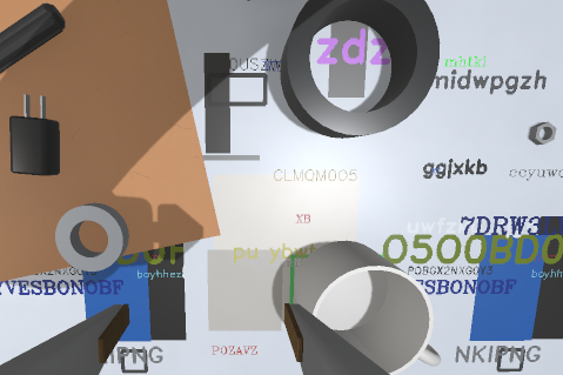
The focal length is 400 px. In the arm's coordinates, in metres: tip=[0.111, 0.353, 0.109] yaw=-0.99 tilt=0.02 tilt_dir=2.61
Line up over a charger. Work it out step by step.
Charger: pixel (34, 142)
Where the gripper would land: (223, 230)
Offset right in the image: about -0.147 m
Offset up in the image: about 0.074 m
Image right, in the arm's axes = (cos(yaw), sin(yaw)) = (cos(-0.99), sin(-0.99)) = (0.549, -0.836)
Image up, in the arm's axes = (-sin(yaw), cos(yaw)) = (0.836, 0.549)
Move = offset right * image right + offset up * image up = -0.147 * (0.549, -0.836) + 0.074 * (0.836, 0.549) = (-0.019, 0.164) m
Target = tip + move = (0.111, 0.353) + (-0.019, 0.164) = (0.092, 0.517) m
Length of the move = sqrt((-0.019)^2 + 0.164^2) = 0.165 m
Already lined up (within 0.02 m)? 0.165 >= 0.02, so no
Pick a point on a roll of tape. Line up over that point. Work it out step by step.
Roll of tape: pixel (75, 246)
Where the gripper would land: (223, 230)
Offset right in the image: about -0.127 m
Offset up in the image: about -0.012 m
Image right, in the arm's axes = (cos(yaw), sin(yaw)) = (cos(-0.99), sin(-0.99)) = (0.549, -0.836)
Image up, in the arm's axes = (-sin(yaw), cos(yaw)) = (0.836, 0.549)
Move = offset right * image right + offset up * image up = -0.127 * (0.549, -0.836) + (-0.012) * (0.836, 0.549) = (-0.080, 0.100) m
Target = tip + move = (0.111, 0.353) + (-0.080, 0.100) = (0.031, 0.453) m
Length of the move = sqrt((-0.080)^2 + 0.100^2) = 0.128 m
Already lined up (within 0.02 m)? 0.128 >= 0.02, so no
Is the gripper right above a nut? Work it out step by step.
Nut: pixel (547, 136)
Where the gripper would land: (223, 230)
Offset right in the image: about 0.273 m
Offset up in the image: about 0.082 m
Image right, in the arm's axes = (cos(yaw), sin(yaw)) = (cos(-0.99), sin(-0.99)) = (0.549, -0.836)
Image up, in the arm's axes = (-sin(yaw), cos(yaw)) = (0.836, 0.549)
Move = offset right * image right + offset up * image up = 0.273 * (0.549, -0.836) + 0.082 * (0.836, 0.549) = (0.218, -0.183) m
Target = tip + move = (0.111, 0.353) + (0.218, -0.183) = (0.329, 0.170) m
Length of the move = sqrt(0.218^2 + (-0.183)^2) = 0.285 m
Lined up (within 0.02 m)? 0.285 >= 0.02, so no
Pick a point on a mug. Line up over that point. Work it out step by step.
Mug: pixel (368, 303)
Where the gripper would land: (223, 230)
Offset right in the image: about 0.132 m
Offset up in the image: about -0.067 m
Image right, in the arm's axes = (cos(yaw), sin(yaw)) = (cos(-0.99), sin(-0.99)) = (0.549, -0.836)
Image up, in the arm's axes = (-sin(yaw), cos(yaw)) = (0.836, 0.549)
Move = offset right * image right + offset up * image up = 0.132 * (0.549, -0.836) + (-0.067) * (0.836, 0.549) = (0.016, -0.147) m
Target = tip + move = (0.111, 0.353) + (0.016, -0.147) = (0.127, 0.206) m
Length of the move = sqrt(0.016^2 + (-0.147)^2) = 0.148 m
Already lined up (within 0.02 m)? 0.148 >= 0.02, so no
